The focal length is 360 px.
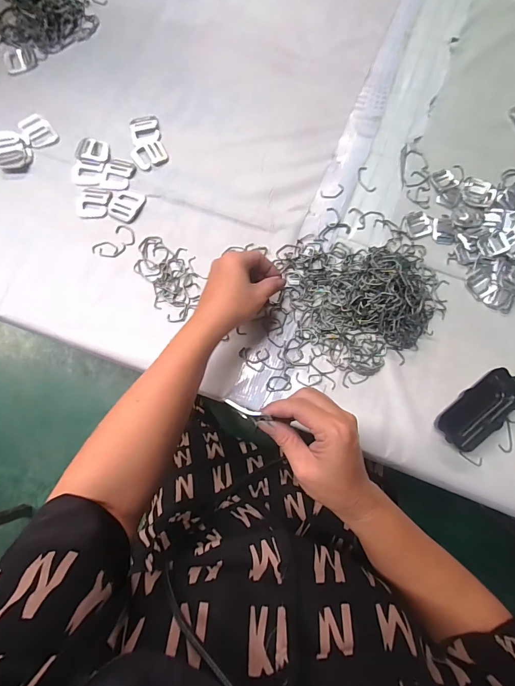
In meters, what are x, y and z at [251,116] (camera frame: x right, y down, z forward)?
(-0.006, -0.341, 0.550)

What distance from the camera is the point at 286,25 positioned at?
0.594m

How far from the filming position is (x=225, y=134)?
1.779 feet

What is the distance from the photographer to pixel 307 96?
21.68 inches

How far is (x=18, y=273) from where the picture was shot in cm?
50.3

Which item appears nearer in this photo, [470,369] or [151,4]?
[470,369]

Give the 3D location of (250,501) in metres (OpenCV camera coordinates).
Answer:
(-0.008, 0.201, 0.446)

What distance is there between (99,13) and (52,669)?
830 mm

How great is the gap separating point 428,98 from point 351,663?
0.687 metres

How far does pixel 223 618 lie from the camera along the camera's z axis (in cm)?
24.4

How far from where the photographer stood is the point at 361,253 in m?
0.480

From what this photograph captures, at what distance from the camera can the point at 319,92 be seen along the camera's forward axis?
54.9 cm

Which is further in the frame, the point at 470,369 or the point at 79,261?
the point at 79,261

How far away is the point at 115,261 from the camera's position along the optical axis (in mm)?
501

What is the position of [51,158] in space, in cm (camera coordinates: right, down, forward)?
(-29.9, -26.8, 55.1)

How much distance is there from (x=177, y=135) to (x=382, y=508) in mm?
558

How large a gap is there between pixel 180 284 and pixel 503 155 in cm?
49.8

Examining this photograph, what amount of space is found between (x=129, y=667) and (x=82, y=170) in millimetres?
573

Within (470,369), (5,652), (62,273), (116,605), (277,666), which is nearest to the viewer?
(5,652)

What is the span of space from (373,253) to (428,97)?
28.9cm

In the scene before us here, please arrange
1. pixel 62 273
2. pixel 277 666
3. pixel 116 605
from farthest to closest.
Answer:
pixel 62 273 → pixel 116 605 → pixel 277 666

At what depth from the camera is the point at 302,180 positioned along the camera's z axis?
51.2cm
